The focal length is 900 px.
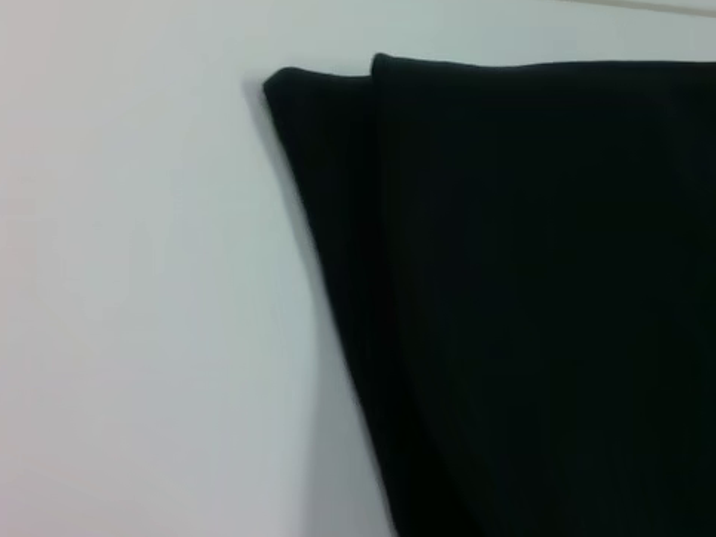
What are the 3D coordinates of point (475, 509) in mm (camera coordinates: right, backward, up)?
(30, -231, -61)

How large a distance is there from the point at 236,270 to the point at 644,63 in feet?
0.637

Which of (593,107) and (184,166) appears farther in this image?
(593,107)

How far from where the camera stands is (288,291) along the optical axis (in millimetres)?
254

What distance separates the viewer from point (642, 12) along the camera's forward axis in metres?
0.382

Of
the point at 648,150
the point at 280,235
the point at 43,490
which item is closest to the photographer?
the point at 43,490

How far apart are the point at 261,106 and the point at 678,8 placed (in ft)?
0.689

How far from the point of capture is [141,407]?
0.224 m

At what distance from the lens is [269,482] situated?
0.737 ft

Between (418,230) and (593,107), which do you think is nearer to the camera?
(418,230)

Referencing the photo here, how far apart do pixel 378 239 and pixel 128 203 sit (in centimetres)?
7.1

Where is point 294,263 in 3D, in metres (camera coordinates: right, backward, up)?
(-0.018, -0.260, 0.001)

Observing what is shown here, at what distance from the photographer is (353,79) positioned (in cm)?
29.3

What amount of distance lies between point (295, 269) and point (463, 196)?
59 mm

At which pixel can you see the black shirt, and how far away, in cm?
(624, 331), 27.7 cm

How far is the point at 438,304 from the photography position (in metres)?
0.258

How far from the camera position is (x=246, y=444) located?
228mm

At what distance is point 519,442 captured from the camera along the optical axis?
0.245 m
